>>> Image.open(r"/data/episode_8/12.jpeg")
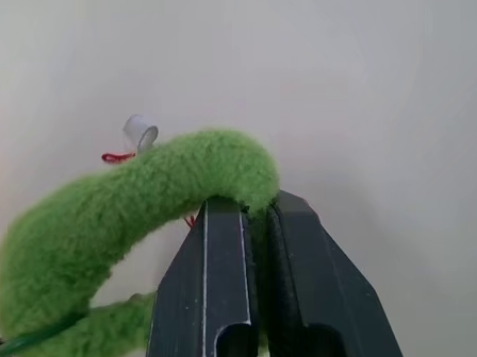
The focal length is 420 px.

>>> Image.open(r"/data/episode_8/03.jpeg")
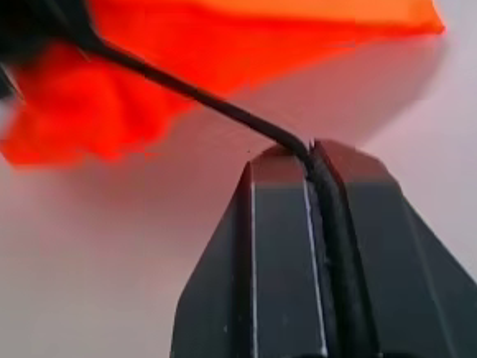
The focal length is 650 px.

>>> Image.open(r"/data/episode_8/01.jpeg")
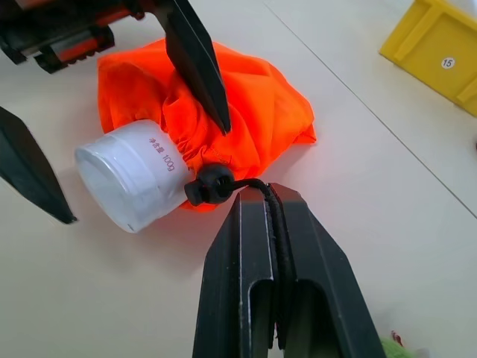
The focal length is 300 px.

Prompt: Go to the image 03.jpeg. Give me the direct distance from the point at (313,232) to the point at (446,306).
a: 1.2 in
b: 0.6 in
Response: b

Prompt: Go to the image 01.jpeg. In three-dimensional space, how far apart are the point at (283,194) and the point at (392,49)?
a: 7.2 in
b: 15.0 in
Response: b

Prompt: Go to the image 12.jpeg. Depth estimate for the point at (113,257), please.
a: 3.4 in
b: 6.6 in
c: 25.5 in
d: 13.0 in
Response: a

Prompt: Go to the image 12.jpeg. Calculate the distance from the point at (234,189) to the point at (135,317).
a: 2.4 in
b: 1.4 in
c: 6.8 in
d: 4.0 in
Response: b

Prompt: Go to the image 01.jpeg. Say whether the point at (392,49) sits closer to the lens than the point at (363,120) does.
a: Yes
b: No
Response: b

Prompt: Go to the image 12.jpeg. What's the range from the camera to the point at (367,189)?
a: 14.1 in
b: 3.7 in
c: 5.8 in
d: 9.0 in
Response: c

